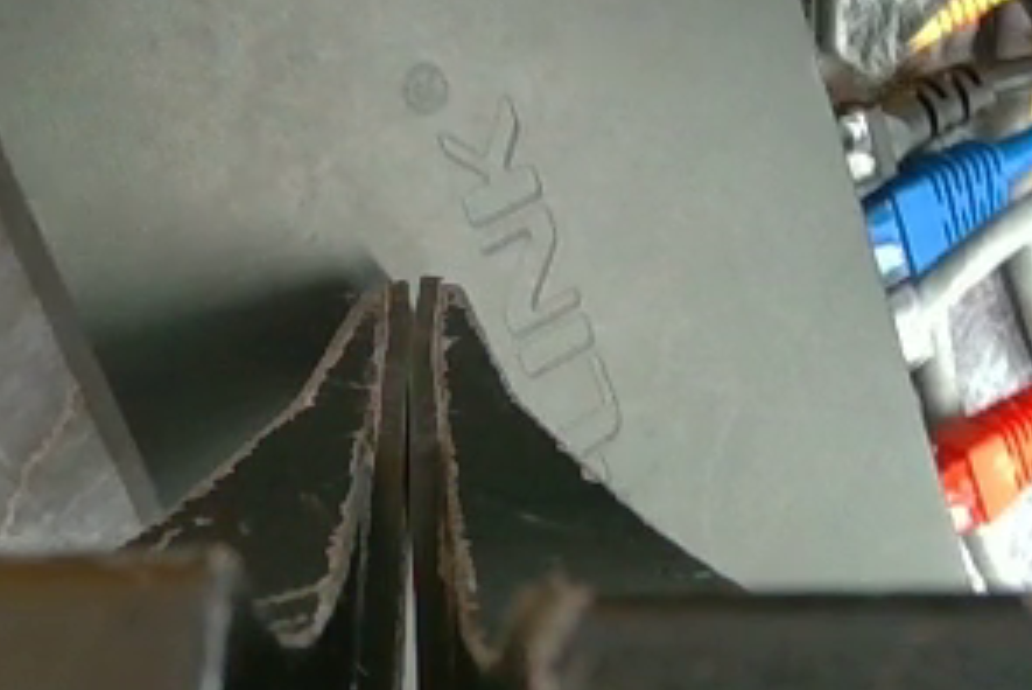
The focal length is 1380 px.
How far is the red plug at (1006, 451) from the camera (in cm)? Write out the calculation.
Physical span: about 1.3 cm
Edges: (987, 412), (1025, 487)
Span in the image = sqrt((1025 - 987)^2 + (487 - 412)^2) = 84 px
Distance from the camera = focal length * physical span / span in the image = 1380 * 1.3 / 84 = 21.4 cm
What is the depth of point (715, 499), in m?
0.175
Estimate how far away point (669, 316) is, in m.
0.170
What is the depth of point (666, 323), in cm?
17.0
